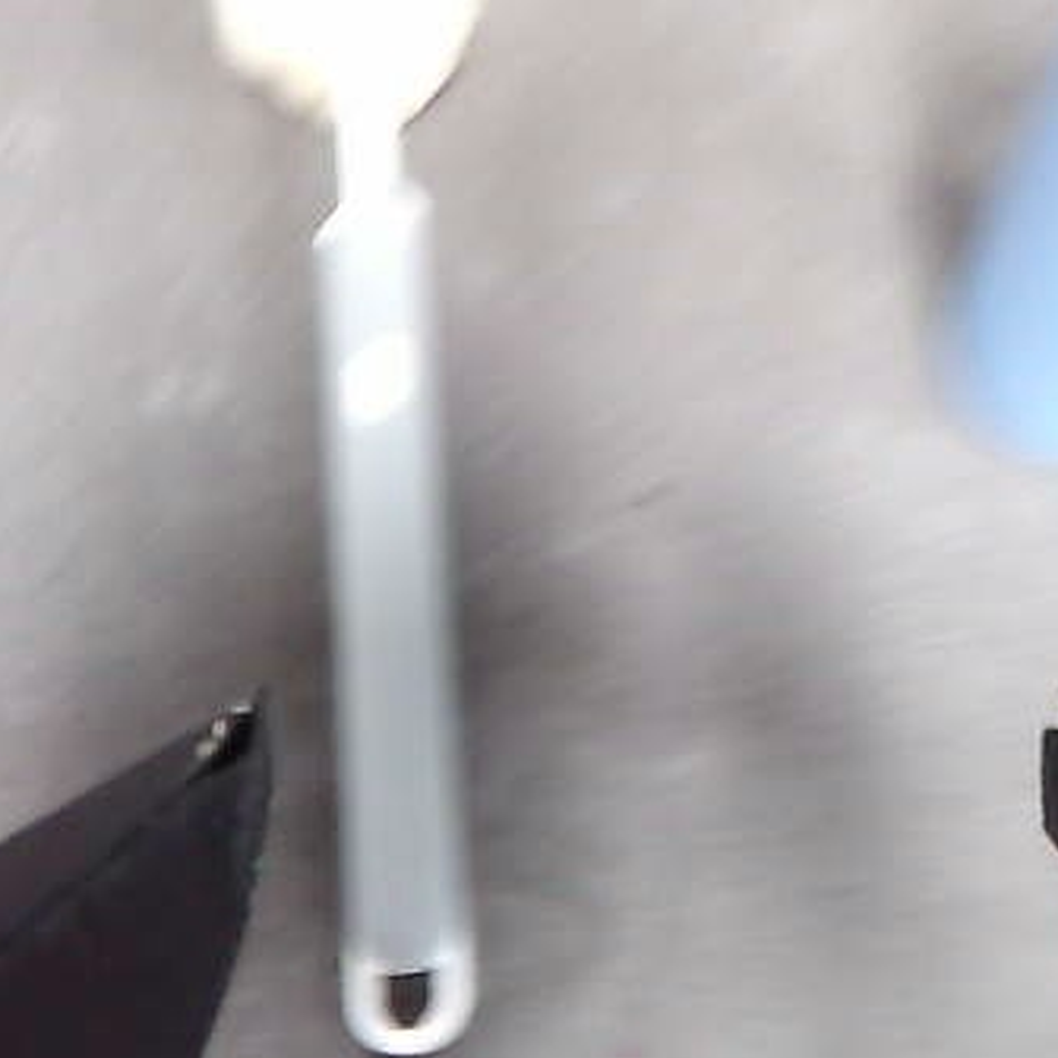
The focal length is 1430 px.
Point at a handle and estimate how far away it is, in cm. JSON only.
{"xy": [405, 958], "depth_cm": 25.0}
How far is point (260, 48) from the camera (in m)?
0.31
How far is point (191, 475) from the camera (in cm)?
28.4
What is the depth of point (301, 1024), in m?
0.24
